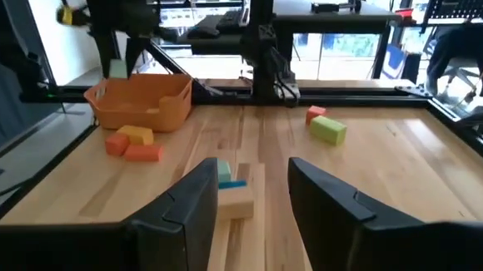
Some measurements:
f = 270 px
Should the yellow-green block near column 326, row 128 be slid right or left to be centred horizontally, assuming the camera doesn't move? left
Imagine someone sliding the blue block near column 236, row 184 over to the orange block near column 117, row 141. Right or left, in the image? left
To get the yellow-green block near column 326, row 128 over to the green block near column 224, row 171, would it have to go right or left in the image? left
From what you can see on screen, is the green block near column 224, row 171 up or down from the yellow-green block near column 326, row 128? down
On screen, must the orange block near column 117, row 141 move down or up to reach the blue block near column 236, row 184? down
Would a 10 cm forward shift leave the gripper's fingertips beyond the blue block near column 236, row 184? No.
